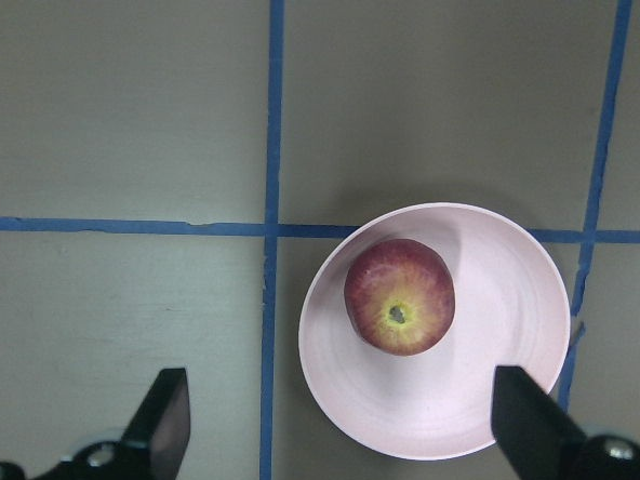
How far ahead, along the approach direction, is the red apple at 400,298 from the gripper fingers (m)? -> 0.159
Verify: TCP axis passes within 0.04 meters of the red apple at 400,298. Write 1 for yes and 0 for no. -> 0
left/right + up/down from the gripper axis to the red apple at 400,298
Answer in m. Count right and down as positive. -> 0.046, 0.020
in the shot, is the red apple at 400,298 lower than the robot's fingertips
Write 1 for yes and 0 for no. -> 0
